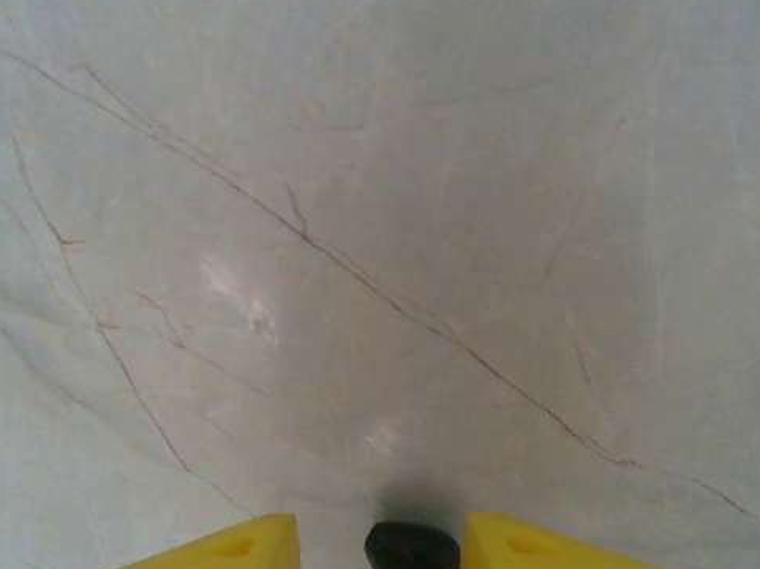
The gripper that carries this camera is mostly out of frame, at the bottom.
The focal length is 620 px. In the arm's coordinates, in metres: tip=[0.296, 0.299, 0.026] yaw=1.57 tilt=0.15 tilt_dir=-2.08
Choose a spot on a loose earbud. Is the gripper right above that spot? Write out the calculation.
Loose earbud: pixel (411, 568)
Where the gripper would land: (388, 485)
Offset right in the image ≈ 0.005 m
Offset up in the image ≈ -0.008 m
Image right, in the arm's axes = (cos(yaw), sin(yaw)) = (cos(1.57), sin(1.57)) = (0.001, 1.000)
Image up, in the arm's axes = (-sin(yaw), cos(yaw)) = (-1.000, 0.001)
Move = offset right × image right + offset up × image up = 0.005 × (0.001, 1.000) + (-0.008) × (-1.000, 0.001) = (0.008, 0.005) m
New position = tip + move = (0.296, 0.299) + (0.008, 0.005) = (0.304, 0.304) m
Length of the move = √(0.008² + 0.005²) = 0.009 m
Lined up (within 0.02 m)? 0.009 < 0.02, so yes
